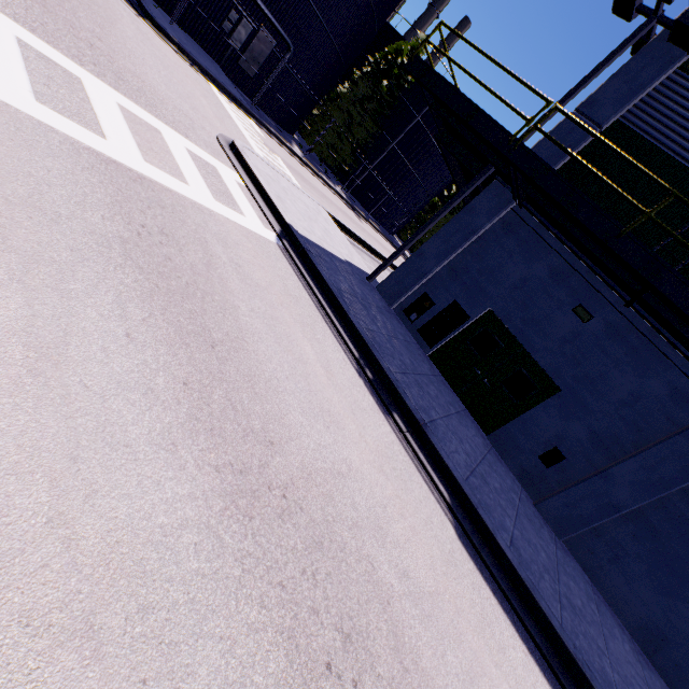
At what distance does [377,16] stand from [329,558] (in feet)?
102

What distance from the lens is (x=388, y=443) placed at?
571 cm

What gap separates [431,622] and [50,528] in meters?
3.72

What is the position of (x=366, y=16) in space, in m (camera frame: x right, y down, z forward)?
(1.42, -21.13, 22.20)

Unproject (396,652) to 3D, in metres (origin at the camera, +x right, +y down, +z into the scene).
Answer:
(0.47, 2.80, 3.13)

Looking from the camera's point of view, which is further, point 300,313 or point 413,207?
point 413,207

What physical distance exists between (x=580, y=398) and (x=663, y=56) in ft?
29.2

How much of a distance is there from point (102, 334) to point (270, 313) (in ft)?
9.02

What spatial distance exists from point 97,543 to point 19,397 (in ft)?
3.45

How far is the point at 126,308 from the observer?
3.35m

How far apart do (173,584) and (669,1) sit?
14.1 m

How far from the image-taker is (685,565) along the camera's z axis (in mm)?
7801

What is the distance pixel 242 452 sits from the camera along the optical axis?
328 cm

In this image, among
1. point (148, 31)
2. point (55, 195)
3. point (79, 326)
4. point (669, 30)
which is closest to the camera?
point (79, 326)

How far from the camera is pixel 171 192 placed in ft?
18.6

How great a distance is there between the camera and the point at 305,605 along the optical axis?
276 centimetres

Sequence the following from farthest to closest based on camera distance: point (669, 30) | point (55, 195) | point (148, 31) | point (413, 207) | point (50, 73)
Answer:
1. point (413, 207)
2. point (148, 31)
3. point (669, 30)
4. point (50, 73)
5. point (55, 195)

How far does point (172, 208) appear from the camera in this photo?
534 centimetres

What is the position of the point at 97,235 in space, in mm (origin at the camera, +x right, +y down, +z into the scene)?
(-2652, -1173, 3697)

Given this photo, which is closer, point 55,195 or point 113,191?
point 55,195

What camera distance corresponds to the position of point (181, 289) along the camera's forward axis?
13.8 ft

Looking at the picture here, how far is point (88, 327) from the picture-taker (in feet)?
9.52
